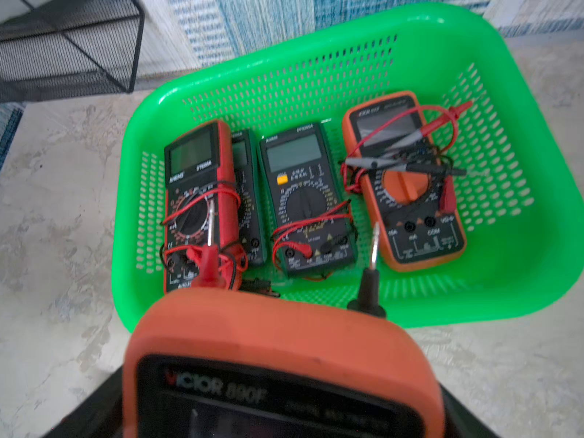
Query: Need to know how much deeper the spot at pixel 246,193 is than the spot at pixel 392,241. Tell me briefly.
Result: 4.1 cm farther.
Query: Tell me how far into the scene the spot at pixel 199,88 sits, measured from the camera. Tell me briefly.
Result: The depth is 27.4 cm.
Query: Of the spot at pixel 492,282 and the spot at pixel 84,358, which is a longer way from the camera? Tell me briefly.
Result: the spot at pixel 84,358
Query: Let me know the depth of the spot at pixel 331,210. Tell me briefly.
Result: 26.4 cm.
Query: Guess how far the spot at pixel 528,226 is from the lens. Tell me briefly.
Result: Maybe 20.3 cm.
